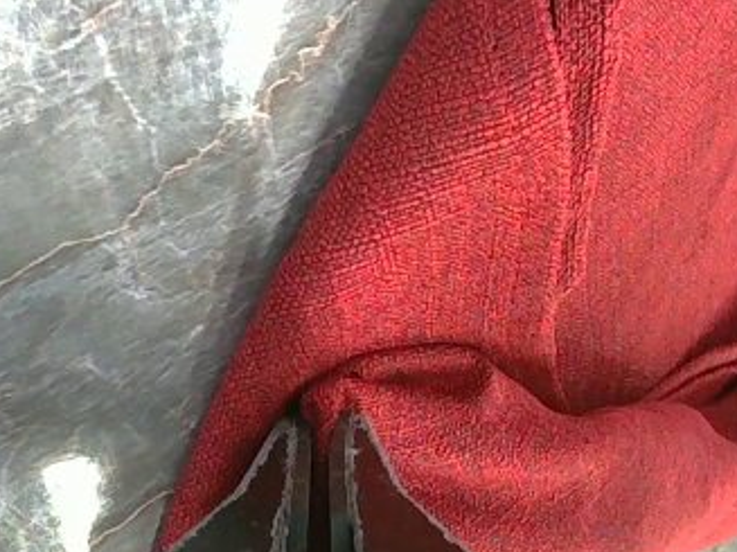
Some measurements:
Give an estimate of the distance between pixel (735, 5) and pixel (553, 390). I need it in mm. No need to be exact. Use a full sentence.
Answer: Between pixel (735, 5) and pixel (553, 390), the distance is 89 millimetres.
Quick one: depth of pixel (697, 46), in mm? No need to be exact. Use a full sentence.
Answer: Seen from the camera, pixel (697, 46) lies at a depth of 183 millimetres.
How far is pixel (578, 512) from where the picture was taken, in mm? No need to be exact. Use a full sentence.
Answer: The image puts pixel (578, 512) at a depth of 193 millimetres.
